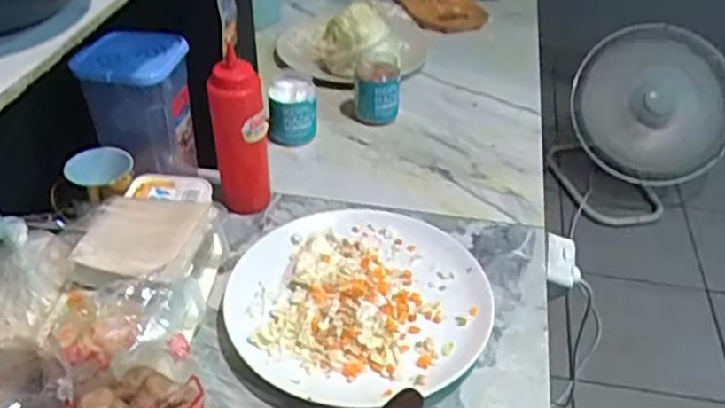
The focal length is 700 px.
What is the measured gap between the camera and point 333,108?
1.063 meters

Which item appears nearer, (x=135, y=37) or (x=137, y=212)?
(x=137, y=212)

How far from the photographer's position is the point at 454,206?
884mm

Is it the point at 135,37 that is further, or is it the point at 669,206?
the point at 669,206

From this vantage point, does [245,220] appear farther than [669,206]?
No

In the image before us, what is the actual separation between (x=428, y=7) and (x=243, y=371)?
984 mm

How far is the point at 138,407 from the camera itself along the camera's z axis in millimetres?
539

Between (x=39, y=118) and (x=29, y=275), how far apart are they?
228 mm

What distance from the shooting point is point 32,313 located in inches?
24.06

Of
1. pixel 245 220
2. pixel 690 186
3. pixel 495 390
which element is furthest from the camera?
pixel 690 186

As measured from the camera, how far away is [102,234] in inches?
24.92

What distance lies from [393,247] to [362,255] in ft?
0.136

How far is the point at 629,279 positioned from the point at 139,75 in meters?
1.787

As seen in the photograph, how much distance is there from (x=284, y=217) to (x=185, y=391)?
1.071 ft

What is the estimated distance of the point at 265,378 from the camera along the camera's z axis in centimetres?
63.8

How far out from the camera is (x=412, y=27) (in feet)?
4.154

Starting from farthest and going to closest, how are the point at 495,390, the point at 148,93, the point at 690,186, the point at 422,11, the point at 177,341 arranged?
the point at 690,186 > the point at 422,11 > the point at 148,93 > the point at 495,390 > the point at 177,341

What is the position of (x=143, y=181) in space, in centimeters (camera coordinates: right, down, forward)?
(-23.7, -2.4, 75.4)

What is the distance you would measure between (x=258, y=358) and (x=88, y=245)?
7.29 inches

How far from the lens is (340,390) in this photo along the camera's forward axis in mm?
632

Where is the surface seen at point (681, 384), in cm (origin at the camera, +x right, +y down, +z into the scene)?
(83.0, 47.0, 182.0)

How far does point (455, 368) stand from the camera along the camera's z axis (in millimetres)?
669

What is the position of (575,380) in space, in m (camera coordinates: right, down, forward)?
(0.537, 0.446, 1.761)
